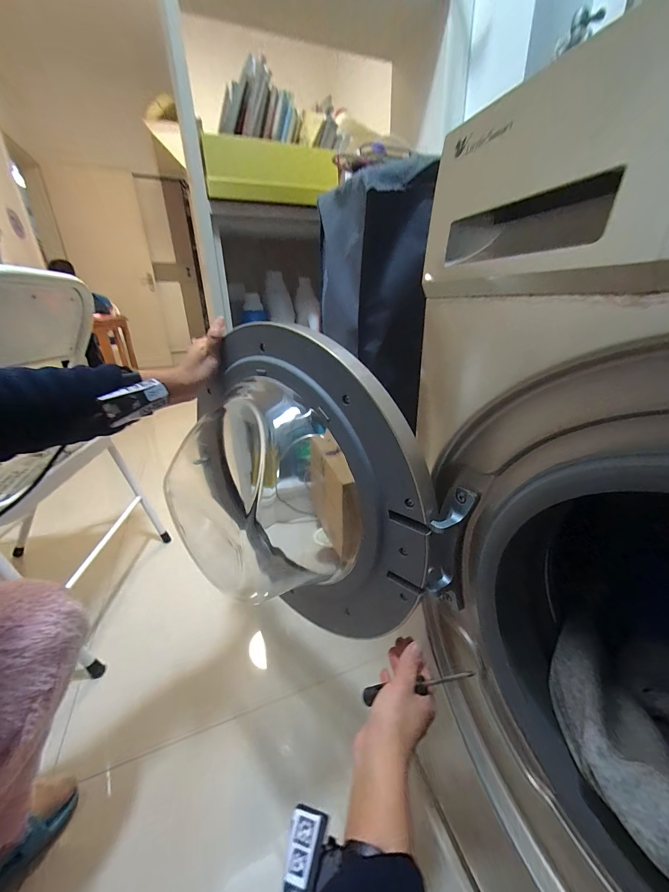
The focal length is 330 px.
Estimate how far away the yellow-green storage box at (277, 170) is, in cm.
69.1
